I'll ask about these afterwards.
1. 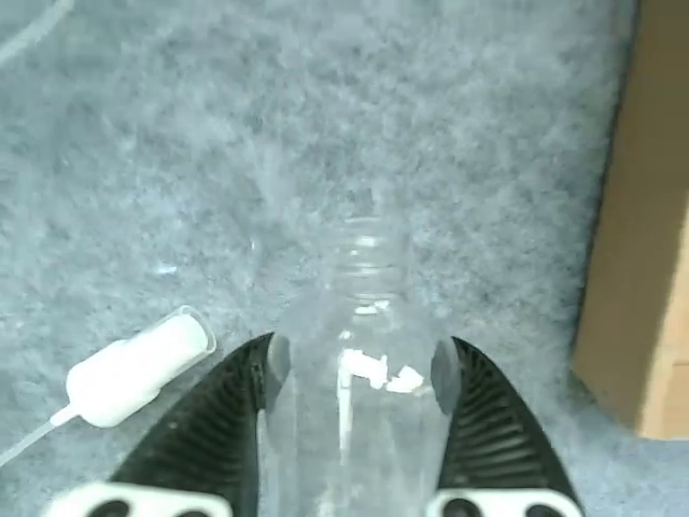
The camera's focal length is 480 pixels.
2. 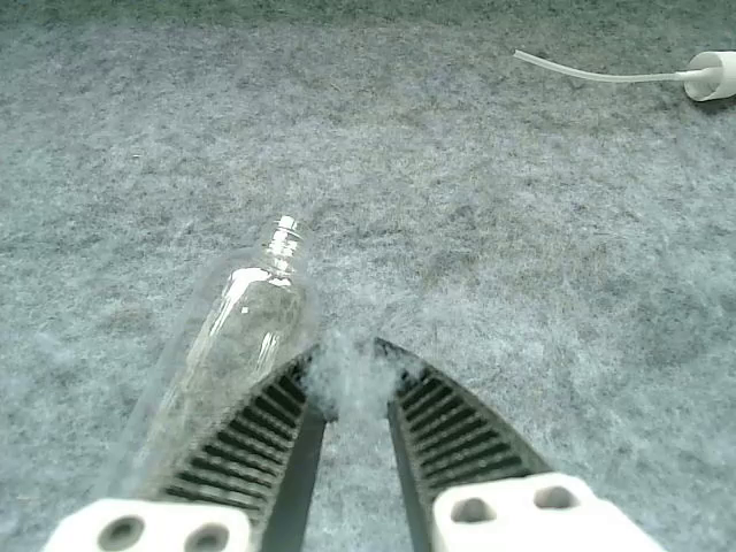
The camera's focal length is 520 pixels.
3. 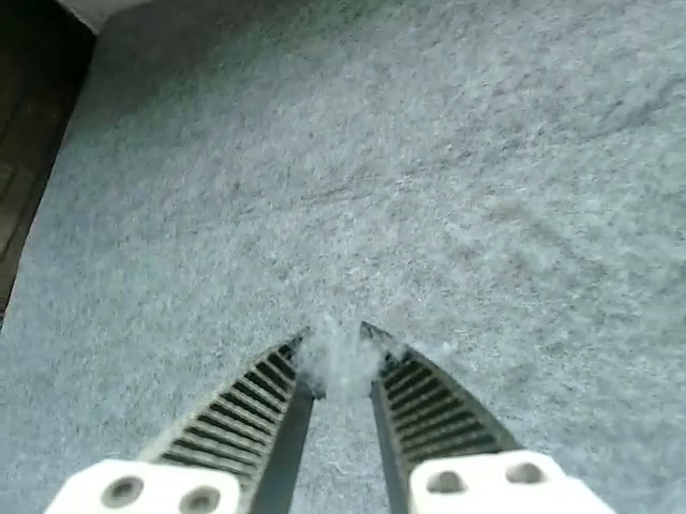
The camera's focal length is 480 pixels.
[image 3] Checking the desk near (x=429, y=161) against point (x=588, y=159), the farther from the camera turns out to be the desk near (x=429, y=161).
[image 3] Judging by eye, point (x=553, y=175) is 249 mm from the camera.
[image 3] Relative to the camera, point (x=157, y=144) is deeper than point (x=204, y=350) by 98 mm.
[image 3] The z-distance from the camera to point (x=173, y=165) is 404 mm.
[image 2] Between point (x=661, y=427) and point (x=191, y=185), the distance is 198 mm.
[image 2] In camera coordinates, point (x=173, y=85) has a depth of 244 mm.
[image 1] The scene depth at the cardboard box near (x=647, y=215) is 128 mm.
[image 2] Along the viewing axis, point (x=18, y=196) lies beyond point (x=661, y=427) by 32 mm.
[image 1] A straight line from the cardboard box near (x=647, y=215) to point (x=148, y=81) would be 142 mm long.
